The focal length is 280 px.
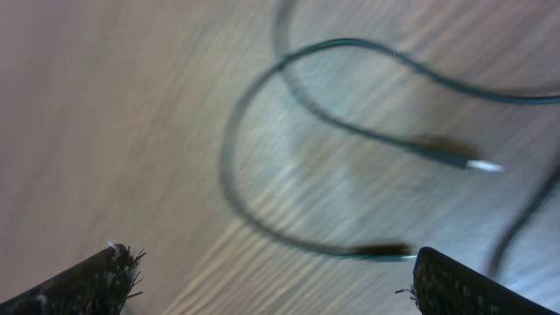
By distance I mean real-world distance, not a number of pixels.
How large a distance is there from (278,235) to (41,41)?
11.77 inches

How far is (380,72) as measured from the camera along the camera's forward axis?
0.610 feet

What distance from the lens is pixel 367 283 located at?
214 millimetres

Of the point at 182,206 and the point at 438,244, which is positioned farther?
the point at 182,206

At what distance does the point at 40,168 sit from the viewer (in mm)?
313

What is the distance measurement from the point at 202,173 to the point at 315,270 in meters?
0.123

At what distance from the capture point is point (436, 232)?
0.192 meters

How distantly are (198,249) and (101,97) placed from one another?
0.170 meters

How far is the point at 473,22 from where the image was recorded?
165 mm

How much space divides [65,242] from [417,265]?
0.376 meters

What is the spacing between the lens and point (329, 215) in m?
0.214

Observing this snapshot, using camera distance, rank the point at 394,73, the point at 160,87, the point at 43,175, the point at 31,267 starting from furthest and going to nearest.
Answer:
the point at 31,267
the point at 43,175
the point at 160,87
the point at 394,73

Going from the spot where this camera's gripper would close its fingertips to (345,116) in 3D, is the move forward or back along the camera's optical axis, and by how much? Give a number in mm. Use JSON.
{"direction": "forward", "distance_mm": 103}

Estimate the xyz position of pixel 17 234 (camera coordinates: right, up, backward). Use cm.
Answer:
(-32.3, -9.8, -35.0)

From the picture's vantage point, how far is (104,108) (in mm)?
268

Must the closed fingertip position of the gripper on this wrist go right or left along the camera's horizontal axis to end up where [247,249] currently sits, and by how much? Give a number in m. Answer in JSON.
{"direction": "left", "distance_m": 0.026}

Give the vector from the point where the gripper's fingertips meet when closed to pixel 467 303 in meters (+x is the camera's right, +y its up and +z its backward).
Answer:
(0.047, -0.001, 0.025)

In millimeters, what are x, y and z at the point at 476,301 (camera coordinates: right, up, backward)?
(47, -34, -66)

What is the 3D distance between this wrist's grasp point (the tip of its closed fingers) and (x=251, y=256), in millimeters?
159

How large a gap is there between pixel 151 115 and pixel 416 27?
21.7cm

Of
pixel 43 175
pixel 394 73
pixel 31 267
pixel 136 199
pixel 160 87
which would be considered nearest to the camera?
pixel 394 73

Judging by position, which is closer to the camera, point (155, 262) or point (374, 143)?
point (374, 143)

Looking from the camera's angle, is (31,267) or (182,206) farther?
(31,267)

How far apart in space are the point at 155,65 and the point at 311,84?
0.136 meters

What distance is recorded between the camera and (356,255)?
21.3cm

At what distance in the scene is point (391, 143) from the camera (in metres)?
0.191

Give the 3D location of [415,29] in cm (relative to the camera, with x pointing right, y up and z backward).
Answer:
(8.6, 7.9, -17.5)
